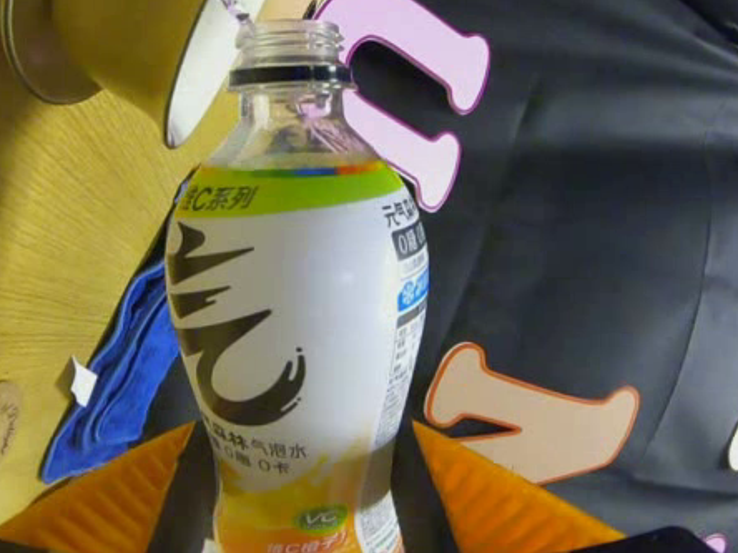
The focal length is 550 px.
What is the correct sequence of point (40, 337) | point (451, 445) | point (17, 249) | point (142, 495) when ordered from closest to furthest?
point (142, 495) → point (451, 445) → point (17, 249) → point (40, 337)

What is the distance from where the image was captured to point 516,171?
27.36 inches

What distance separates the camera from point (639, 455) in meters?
0.73

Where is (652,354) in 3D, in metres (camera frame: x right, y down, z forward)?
(0.425, 0.147, 0.720)

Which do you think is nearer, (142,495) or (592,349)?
(142,495)

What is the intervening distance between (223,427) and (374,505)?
5.4 cm

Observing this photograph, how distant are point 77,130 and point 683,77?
2.788 feet

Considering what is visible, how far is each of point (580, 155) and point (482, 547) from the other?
705mm

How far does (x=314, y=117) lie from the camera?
0.376 feet

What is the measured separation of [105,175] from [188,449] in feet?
0.69

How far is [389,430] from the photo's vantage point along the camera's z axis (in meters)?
0.13

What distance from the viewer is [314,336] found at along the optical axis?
0.11 metres

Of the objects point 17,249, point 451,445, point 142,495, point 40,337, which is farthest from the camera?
point 40,337

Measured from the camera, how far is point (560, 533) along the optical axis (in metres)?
0.10

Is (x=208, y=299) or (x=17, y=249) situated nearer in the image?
(x=208, y=299)

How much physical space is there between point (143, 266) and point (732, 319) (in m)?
0.84

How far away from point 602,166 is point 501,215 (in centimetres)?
17.5

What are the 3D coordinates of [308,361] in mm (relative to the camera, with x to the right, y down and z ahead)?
(-12, 20, 109)

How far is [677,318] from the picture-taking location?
0.72m

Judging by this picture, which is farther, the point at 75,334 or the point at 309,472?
the point at 75,334

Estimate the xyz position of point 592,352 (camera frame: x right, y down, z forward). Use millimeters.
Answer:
(320, 133, 717)

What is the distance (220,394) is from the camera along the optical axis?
0.12 m

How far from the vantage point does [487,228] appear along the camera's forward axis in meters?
0.70
